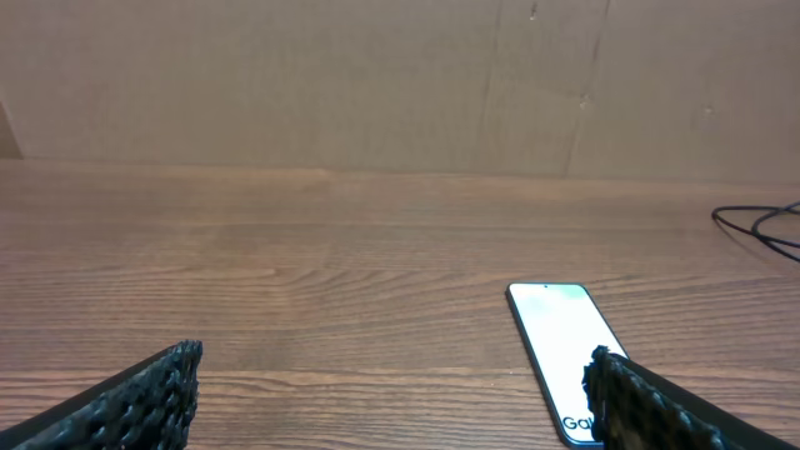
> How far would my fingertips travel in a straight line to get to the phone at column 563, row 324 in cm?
28.3 cm away.
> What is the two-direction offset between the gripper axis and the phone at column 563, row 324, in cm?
Move the gripper 13.6 cm to the right and 15.0 cm down.
